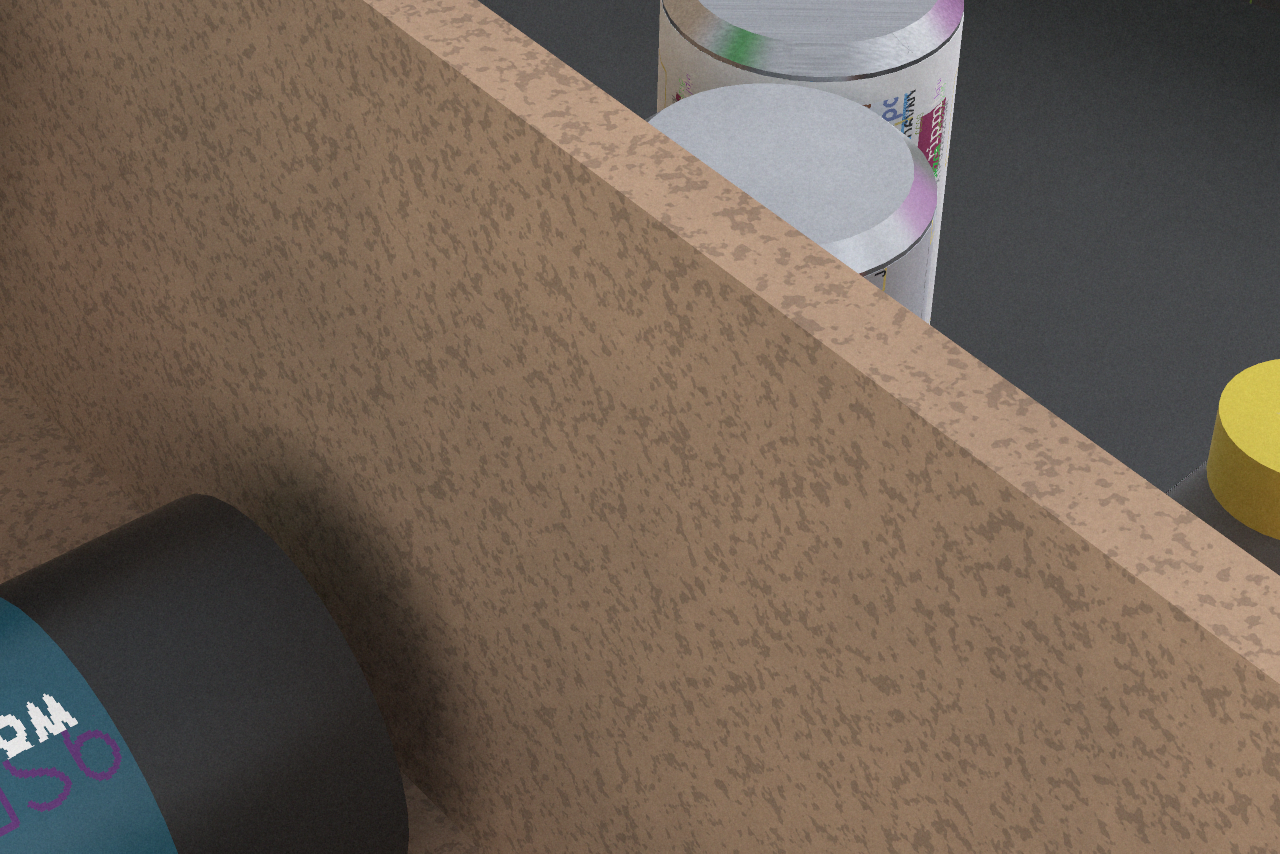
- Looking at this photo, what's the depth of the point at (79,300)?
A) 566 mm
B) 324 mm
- A
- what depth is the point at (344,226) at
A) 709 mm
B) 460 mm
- B
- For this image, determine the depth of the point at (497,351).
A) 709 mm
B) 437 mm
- B
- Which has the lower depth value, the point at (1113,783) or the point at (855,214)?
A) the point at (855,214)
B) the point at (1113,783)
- B
